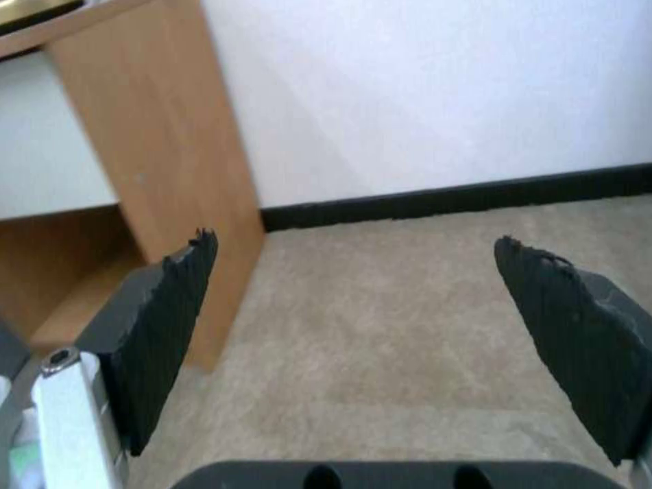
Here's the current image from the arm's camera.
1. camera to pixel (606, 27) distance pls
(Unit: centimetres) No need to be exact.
53
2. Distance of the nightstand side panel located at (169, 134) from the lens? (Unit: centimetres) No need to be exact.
53
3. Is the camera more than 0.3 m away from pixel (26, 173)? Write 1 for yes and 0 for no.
1
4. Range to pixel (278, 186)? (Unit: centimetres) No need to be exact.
79
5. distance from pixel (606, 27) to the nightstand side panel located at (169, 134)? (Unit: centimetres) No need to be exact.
71
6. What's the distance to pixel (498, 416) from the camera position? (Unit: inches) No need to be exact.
17
